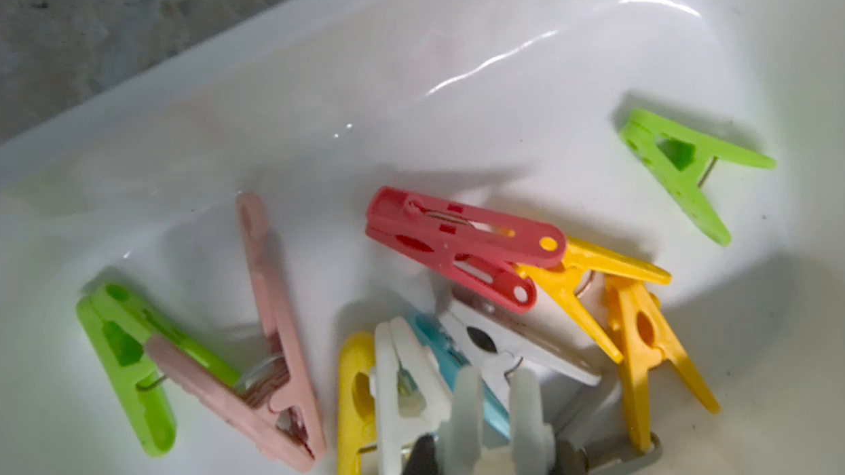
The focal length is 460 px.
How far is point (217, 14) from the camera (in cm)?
13.2
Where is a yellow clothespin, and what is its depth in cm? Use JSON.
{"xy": [642, 332], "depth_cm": 14.9}
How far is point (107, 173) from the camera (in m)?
0.098
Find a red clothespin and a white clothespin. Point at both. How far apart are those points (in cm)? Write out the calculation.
Red clothespin: pixel (470, 242), depth ≈ 12.9 cm
White clothespin: pixel (497, 341), depth ≈ 14.1 cm
Difference across the image ≈ 3.1 cm
Depth difference = 14.1 - 12.9 = 1.2 cm
Total distance = sqrt(difference across the image^2 + depth difference^2) = sqrt(3.1^2 + 1.2^2) = 3.3 cm
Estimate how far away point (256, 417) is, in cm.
13.1
